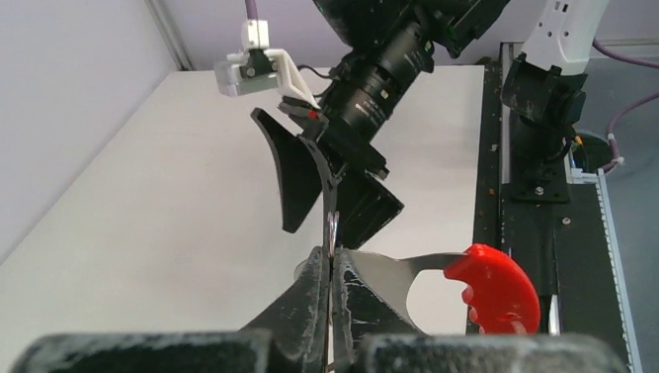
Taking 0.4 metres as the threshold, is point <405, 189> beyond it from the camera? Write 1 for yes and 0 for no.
1
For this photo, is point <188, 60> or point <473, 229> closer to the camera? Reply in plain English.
Of point <188, 60> and point <473, 229>, the one in front from the camera's view is point <473, 229>.
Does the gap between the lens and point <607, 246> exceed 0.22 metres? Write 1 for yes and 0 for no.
1
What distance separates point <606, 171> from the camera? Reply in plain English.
From the look of it, point <606, 171> is 0.565 metres from the camera.
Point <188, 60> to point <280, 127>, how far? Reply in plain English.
The estimated distance from point <280, 127> to point <188, 60> is 0.767 metres.
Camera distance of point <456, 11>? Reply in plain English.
The depth of point <456, 11> is 0.330 metres.
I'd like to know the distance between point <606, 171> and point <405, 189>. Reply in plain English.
Between point <606, 171> and point <405, 189>, the distance is 0.269 metres.
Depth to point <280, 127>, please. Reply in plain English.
The distance from the camera to point <280, 127> is 0.389 metres.
